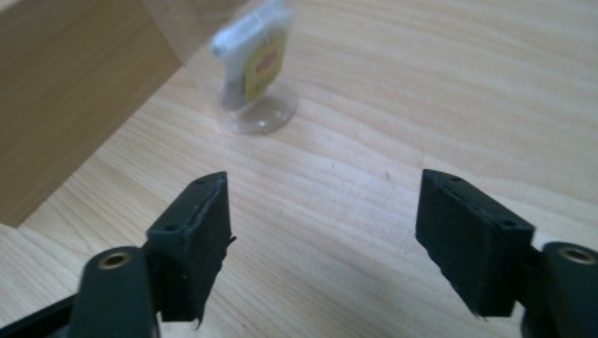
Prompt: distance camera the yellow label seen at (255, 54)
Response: 5.2 in

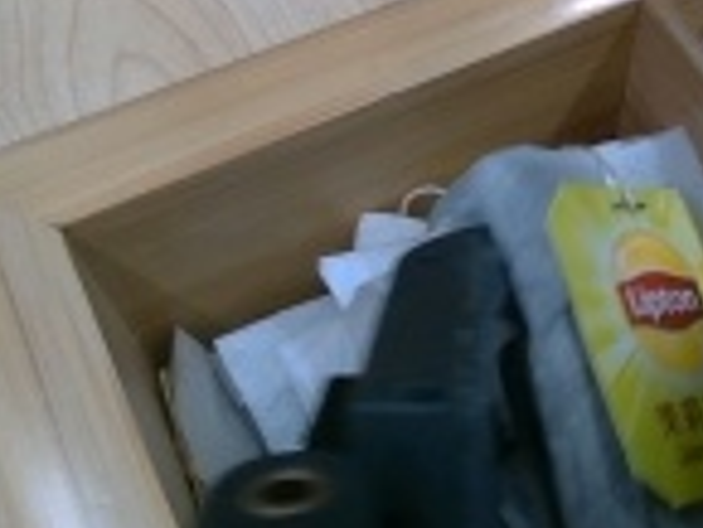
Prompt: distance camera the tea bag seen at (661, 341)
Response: 3.9 in

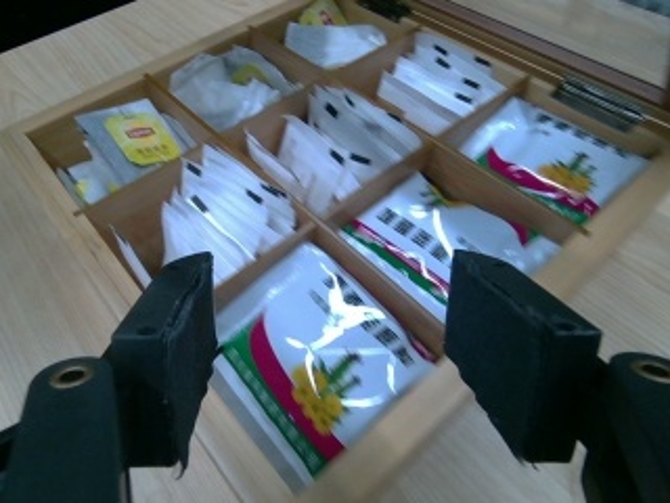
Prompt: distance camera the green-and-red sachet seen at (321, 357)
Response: 6.0 in

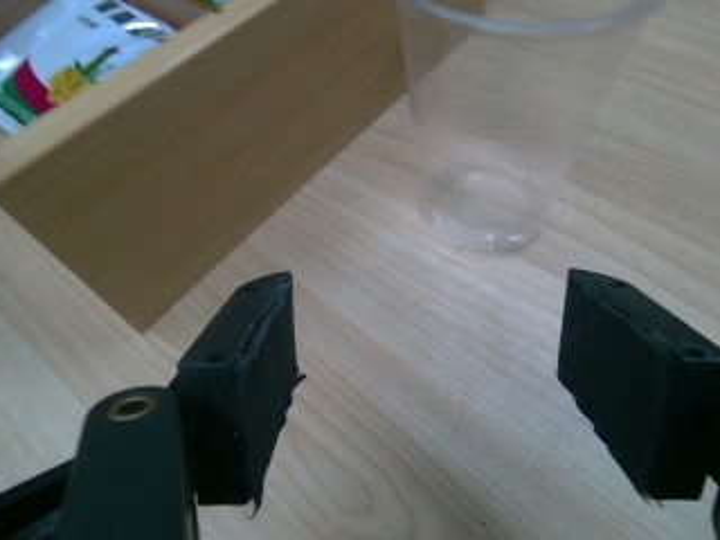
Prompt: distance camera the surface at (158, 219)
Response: 6.1 in

